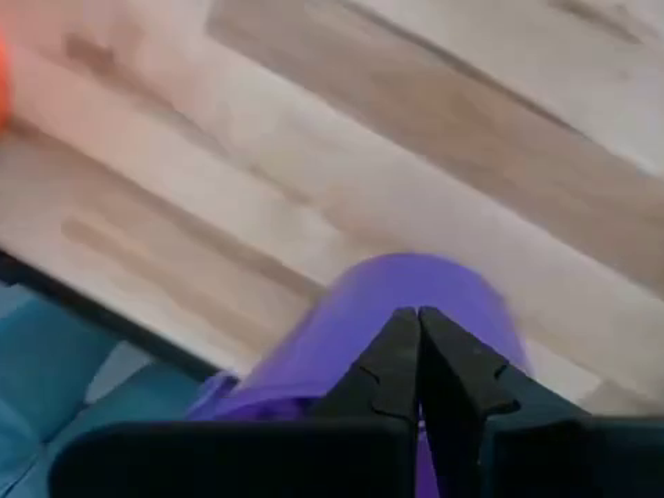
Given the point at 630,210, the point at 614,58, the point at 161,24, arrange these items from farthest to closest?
the point at 161,24 > the point at 630,210 > the point at 614,58

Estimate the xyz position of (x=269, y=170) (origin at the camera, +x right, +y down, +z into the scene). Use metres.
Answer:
(-0.030, -0.038, 0.224)

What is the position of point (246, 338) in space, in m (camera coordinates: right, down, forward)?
(-0.050, 0.054, 0.276)

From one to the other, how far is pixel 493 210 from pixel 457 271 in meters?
0.035

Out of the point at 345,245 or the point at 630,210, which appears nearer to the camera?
the point at 630,210

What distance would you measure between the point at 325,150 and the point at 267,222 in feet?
0.169

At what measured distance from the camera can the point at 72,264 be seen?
0.290 meters

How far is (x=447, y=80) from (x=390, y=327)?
13.1 centimetres

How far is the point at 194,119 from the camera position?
0.224 meters

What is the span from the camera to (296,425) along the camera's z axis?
0.035 meters

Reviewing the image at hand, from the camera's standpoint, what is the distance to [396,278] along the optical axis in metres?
0.215

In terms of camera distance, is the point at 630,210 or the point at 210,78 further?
the point at 210,78

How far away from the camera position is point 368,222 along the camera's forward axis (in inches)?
8.69

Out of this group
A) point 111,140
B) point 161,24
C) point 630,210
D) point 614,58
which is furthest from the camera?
point 111,140

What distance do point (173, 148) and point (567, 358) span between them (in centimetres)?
22.9

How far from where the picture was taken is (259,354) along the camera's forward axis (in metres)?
0.279

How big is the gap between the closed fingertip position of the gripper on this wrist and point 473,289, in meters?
0.116

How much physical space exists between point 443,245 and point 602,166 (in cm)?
7.7

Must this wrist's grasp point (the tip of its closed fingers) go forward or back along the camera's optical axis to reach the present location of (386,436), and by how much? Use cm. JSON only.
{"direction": "back", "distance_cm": 7.3}

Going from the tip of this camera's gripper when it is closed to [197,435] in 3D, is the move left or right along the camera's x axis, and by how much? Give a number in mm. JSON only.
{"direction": "left", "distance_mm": 32}

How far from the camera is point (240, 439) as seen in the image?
3.5cm

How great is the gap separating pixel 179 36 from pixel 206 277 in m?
0.125

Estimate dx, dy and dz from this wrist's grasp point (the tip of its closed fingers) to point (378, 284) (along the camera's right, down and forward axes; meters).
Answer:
(0.001, -0.002, 0.106)

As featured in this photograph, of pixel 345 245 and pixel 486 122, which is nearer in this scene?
pixel 486 122

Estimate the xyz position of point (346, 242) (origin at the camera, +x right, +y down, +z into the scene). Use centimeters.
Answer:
(0.8, -0.3, 22.9)

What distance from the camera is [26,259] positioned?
298mm

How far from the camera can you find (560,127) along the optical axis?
0.177 m
